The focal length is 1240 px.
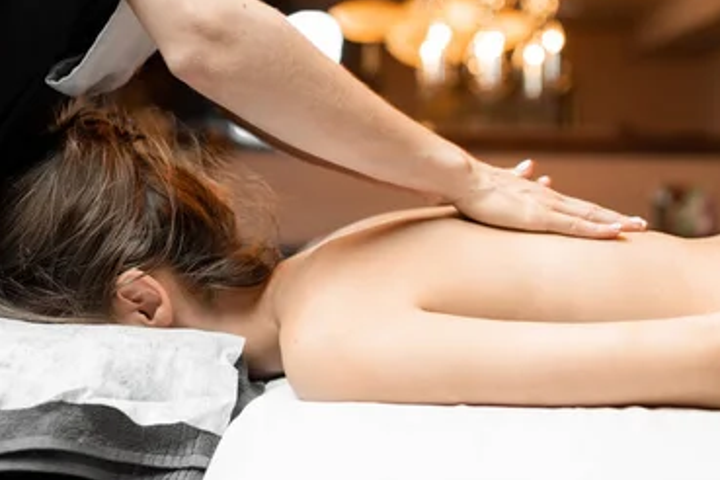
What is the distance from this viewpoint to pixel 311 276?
1.29 metres

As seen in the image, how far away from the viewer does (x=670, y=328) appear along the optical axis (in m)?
1.09

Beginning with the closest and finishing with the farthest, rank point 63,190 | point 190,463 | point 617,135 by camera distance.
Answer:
point 190,463
point 63,190
point 617,135

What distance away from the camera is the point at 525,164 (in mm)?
1457

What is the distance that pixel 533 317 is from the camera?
4.15 ft

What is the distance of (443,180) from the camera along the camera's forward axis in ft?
4.30

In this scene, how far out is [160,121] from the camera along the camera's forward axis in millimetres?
1575

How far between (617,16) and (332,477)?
3887mm

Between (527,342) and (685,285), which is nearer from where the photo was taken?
(527,342)

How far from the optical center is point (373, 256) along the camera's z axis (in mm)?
1271

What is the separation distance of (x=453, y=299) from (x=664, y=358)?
0.23 metres

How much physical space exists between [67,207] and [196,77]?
29cm

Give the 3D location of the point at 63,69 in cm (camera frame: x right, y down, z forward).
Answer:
(-33, -19, 137)

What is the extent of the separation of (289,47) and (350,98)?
0.08 meters

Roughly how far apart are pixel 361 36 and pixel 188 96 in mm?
677

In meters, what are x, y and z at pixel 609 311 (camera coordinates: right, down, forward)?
(0.26, 0.07, 1.27)

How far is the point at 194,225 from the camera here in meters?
1.40

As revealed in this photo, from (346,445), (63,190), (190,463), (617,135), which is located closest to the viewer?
(346,445)

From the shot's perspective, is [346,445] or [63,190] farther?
[63,190]

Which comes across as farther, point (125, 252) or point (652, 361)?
point (125, 252)

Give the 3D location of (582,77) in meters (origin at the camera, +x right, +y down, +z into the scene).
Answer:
(0.81, -0.60, 4.54)

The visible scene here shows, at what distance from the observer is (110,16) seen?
4.47 ft

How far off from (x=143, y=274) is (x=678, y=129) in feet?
11.7
